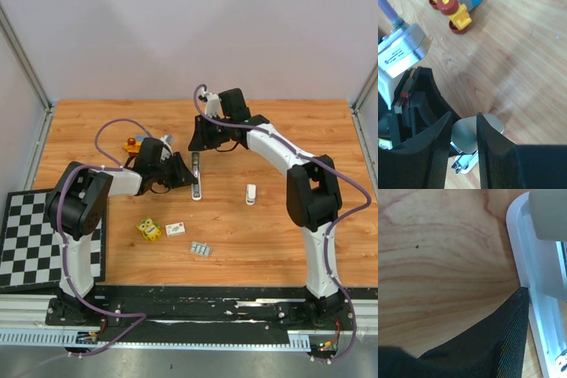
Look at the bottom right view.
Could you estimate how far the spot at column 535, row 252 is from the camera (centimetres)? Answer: 14.2
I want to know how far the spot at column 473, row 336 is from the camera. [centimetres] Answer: 9.3
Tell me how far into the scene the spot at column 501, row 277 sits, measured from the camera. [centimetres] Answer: 14.9
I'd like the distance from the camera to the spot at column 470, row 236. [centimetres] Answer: 13.6
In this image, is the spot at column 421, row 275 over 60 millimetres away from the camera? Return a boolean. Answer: true
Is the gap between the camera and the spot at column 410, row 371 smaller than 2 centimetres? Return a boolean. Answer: false
